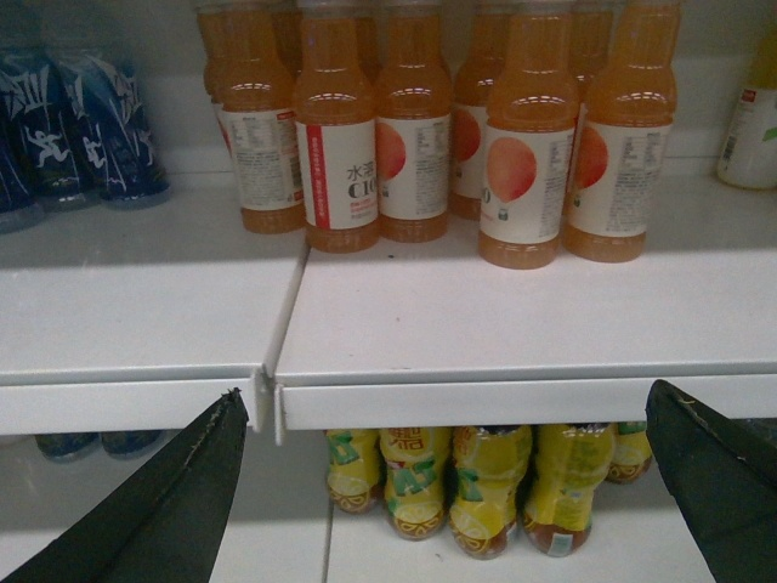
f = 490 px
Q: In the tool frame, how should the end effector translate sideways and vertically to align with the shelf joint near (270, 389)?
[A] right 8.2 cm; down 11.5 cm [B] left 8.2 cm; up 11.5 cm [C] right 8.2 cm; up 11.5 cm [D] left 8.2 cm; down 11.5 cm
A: D
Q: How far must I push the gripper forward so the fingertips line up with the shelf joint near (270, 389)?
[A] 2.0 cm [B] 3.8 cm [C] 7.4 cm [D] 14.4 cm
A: D
